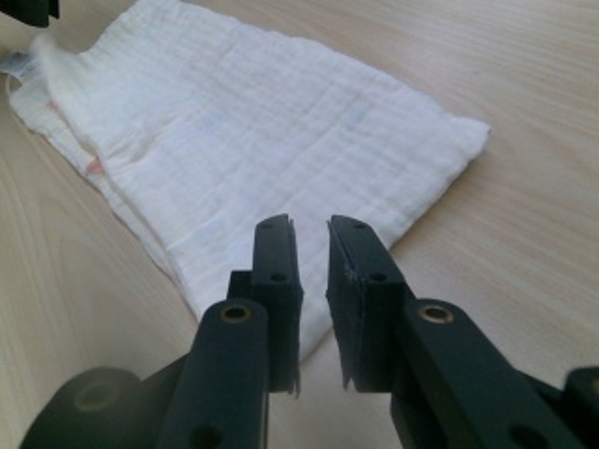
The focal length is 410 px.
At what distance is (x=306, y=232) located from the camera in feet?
0.540

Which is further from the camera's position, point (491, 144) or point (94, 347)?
point (491, 144)

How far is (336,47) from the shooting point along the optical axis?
0.814ft

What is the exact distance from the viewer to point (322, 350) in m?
0.139

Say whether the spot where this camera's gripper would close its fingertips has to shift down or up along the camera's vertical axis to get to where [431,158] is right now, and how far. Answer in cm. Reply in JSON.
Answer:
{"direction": "up", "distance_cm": 3.4}

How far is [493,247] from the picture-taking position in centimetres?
15.3

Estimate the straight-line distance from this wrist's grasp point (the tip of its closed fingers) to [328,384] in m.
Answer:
0.050

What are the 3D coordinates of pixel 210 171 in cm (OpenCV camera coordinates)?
(-4.4, -2.6, 19.9)

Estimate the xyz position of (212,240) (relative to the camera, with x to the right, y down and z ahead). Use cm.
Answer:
(-3.8, 0.7, 17.4)

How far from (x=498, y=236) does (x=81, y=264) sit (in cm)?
17.7

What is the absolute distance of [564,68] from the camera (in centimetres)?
20.2

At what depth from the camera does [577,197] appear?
159mm

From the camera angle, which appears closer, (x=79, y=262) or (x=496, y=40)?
(x=79, y=262)

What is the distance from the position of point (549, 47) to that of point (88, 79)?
0.924 ft

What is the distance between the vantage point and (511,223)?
0.157 m

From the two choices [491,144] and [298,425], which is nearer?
[298,425]

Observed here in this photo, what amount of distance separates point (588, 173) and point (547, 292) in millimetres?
58

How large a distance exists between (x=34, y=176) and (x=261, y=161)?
0.141 meters

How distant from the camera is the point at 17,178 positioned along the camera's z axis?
0.232 meters

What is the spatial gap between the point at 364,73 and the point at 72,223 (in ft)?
0.544

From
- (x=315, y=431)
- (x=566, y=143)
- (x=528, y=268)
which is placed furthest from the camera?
(x=566, y=143)

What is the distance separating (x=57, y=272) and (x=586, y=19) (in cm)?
29.4

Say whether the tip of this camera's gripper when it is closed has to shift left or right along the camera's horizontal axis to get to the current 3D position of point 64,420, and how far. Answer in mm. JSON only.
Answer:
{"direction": "left", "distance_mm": 32}

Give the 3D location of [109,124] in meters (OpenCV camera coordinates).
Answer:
(-0.115, -0.061, 0.239)

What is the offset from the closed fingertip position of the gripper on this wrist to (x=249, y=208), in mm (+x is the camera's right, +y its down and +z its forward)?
(-24, -13, 67)

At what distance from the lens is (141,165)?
0.211 m

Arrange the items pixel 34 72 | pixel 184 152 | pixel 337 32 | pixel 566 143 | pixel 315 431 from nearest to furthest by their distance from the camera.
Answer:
pixel 315 431, pixel 566 143, pixel 184 152, pixel 337 32, pixel 34 72
